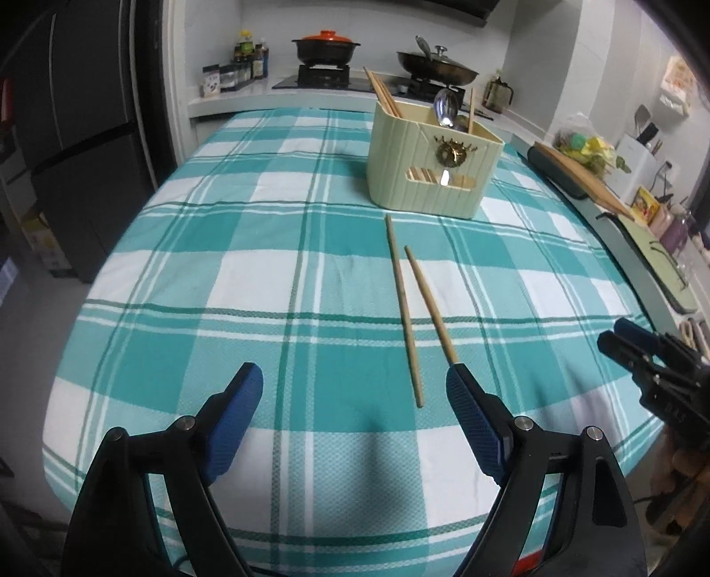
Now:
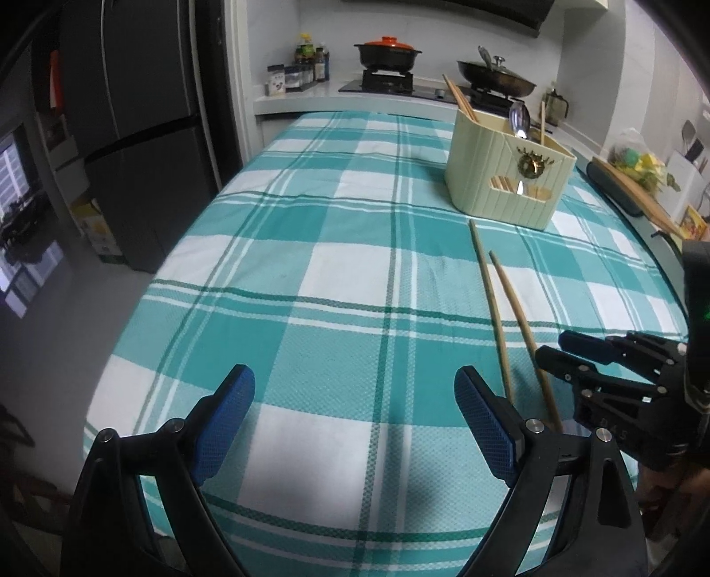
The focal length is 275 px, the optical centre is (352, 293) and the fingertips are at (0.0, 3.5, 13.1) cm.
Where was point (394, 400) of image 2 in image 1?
[294, 407]
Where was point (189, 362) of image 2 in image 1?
[116, 380]
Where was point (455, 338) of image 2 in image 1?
[359, 341]
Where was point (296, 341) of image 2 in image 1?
[204, 354]
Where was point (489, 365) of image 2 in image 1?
[397, 367]
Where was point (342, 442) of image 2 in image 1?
[247, 450]
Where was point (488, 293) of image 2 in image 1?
[399, 291]
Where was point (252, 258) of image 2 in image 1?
[168, 272]
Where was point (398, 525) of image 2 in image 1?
[307, 529]
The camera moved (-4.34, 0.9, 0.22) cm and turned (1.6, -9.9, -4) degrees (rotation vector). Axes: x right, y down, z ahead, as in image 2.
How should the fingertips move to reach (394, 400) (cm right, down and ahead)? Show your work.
Match in image 1: (294, 407)
Lens distortion: too large to triangulate
Depth ≈ 17.6 cm
Right of the camera ≈ 2.9 cm
Down from the camera ≈ 7.3 cm
Offset = (right, down, depth) - fingertips = (2.9, 7.3, 17.6) - (0.0, 3.5, 13.1) = (2.9, 3.8, 4.5) cm
Is that point where the fingertips would close? no
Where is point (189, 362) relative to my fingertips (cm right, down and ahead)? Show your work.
Match in image 1: (116, 380)
Lens distortion: too large to triangulate
Depth ≈ 18.6 cm
Right of the camera ≈ -13.0 cm
Down from the camera ≈ 5.5 cm
Offset = (right, down, depth) - fingertips = (-13.0, 5.5, 18.6) - (0.0, 3.5, 13.1) = (-13.0, 2.0, 5.5) cm
Is that point where the fingertips would close? no
